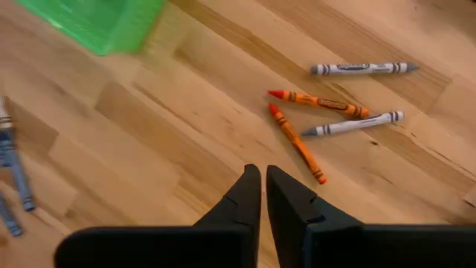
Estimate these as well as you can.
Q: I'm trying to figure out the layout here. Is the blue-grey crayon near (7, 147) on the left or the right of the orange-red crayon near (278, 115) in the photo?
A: left
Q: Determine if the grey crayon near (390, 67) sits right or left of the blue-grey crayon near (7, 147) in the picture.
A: right
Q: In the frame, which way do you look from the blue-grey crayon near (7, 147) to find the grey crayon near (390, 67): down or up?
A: up
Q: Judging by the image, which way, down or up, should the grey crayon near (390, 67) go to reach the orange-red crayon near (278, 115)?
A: down
